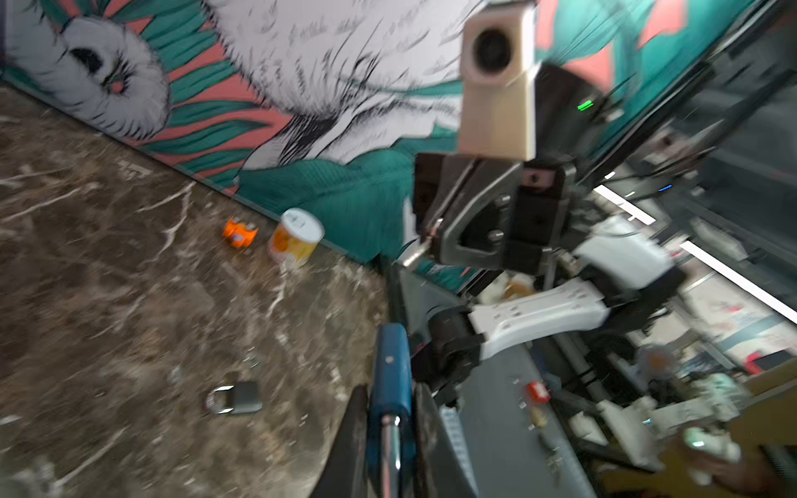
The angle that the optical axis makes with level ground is 25 deg.
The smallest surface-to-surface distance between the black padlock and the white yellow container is 7.7 in.
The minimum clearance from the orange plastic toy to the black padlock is 7.6 in.
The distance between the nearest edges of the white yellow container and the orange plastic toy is 0.9 in.
